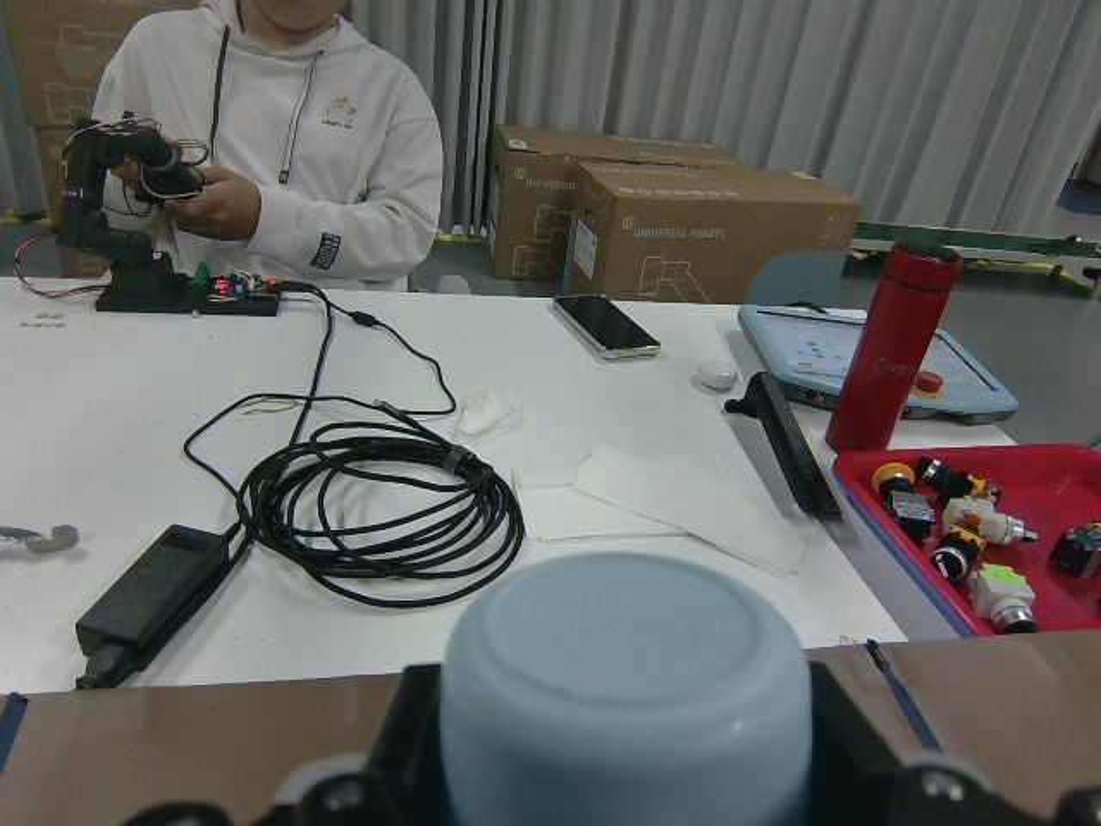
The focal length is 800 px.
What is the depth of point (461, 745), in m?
0.116
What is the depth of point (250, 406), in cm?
78.7
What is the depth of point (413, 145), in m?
1.318
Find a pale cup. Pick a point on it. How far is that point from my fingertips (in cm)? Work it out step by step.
Where the fingertips would meet: pixel (612, 701), depth ≈ 16.0 cm
Pale cup: pixel (628, 673), depth ≈ 11.4 cm
Forward = object depth − fingertip depth = 11.4 − 16.0 = -4.6 cm
Right of the fingertips ≈ -0.1 cm
Down from the fingertips ≈ -2.0 cm
Distance = √(forward² + right² + down²) = √((-4.6)² + (-0.1)² + (-2.0)²) = 5.0 cm
